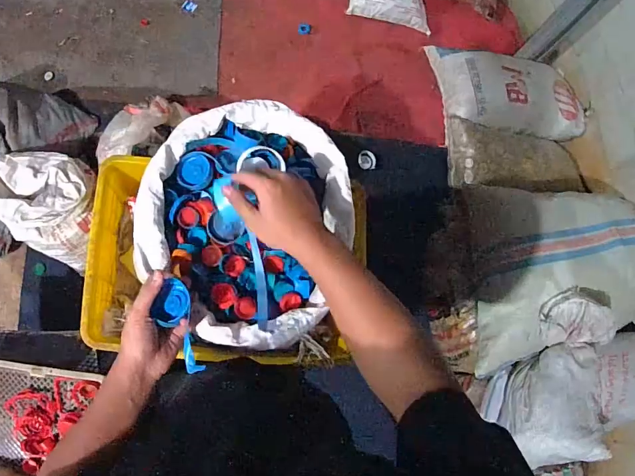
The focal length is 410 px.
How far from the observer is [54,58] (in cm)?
136.9

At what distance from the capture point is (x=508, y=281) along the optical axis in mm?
1133

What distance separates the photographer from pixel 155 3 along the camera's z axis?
1575 mm

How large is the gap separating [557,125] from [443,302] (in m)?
0.997

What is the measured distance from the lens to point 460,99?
1.578 meters

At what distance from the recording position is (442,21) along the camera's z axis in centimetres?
190.0

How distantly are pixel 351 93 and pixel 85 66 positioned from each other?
113.9 centimetres

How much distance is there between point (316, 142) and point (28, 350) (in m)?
0.838

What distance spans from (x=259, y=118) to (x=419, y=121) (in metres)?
1.187

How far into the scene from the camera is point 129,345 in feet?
1.445

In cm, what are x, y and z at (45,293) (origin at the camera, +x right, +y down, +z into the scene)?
(-96.9, 22.7, 123.9)

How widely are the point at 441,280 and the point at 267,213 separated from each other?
39.74 inches

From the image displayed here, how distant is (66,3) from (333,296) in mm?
1960

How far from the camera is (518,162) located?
59.85 inches

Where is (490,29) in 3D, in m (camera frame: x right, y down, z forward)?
(1.063, -1.130, 1.987)

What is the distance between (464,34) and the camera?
195.6 cm

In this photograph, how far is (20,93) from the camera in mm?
1073

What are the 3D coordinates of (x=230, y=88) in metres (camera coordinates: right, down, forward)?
(-0.334, -0.597, 1.524)
